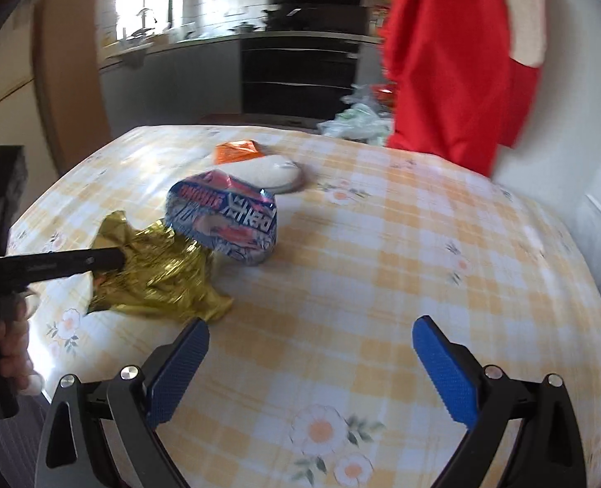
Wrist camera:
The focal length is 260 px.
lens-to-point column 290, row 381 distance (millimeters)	167
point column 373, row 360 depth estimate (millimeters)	179
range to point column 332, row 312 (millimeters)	210
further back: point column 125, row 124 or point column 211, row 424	point column 125, row 124
